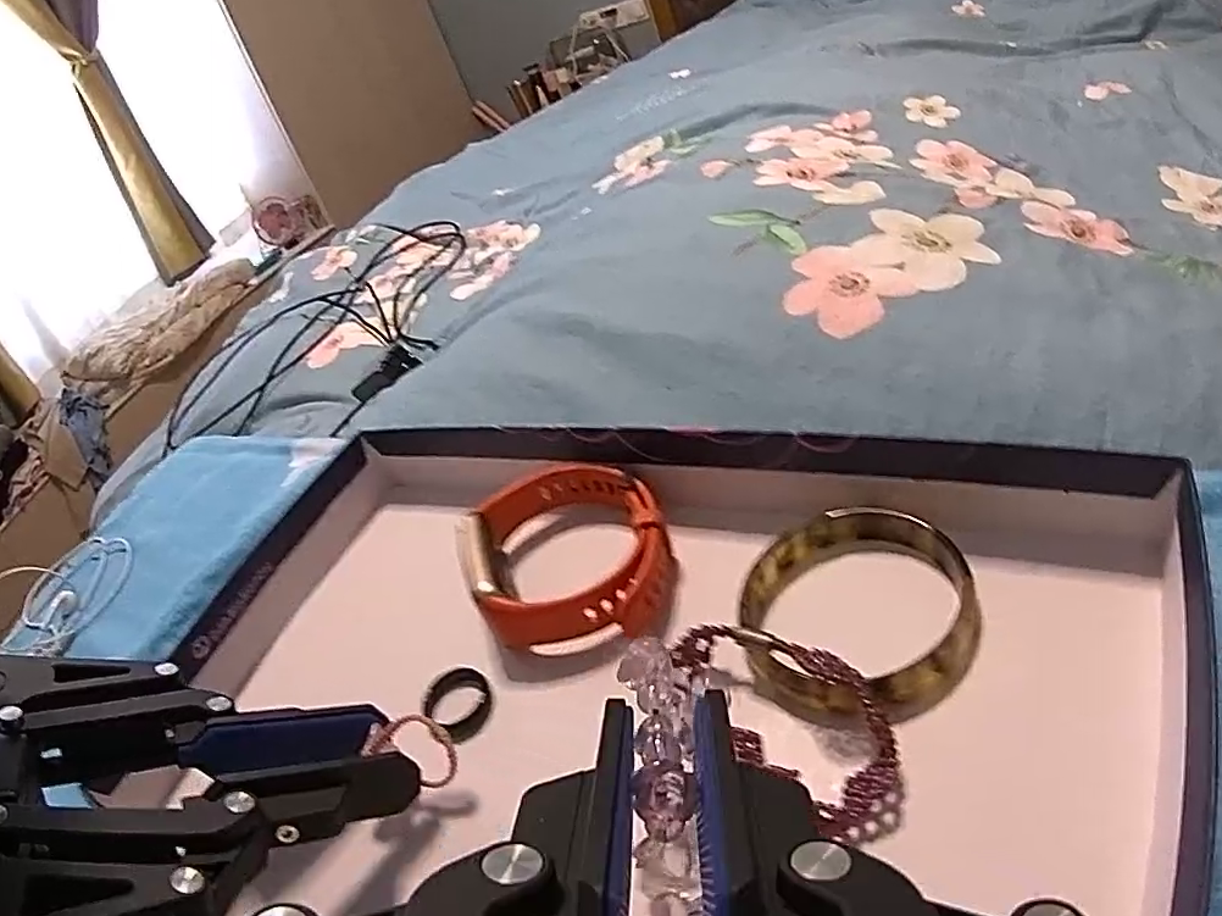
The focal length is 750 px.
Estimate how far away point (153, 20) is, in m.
1.620
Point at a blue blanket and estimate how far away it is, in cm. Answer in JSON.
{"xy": [1050, 190], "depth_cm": 51.5}
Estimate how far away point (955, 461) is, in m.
0.185
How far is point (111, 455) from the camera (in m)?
1.670
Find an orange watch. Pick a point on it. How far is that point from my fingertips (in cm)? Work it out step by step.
Where the fingertips would meet: pixel (664, 744), depth ≈ 12.9 cm
Orange watch: pixel (629, 598), depth ≈ 20.0 cm
Ahead = object depth - fingertip depth = 20.0 - 12.9 = 7.1 cm
Right of the fingertips ≈ -0.9 cm
Down from the fingertips ≈ -2.0 cm
Straight-line distance = √(ahead² + right² + down²) = √(7.1² + (-0.9)² + (-2.0)²) = 7.4 cm
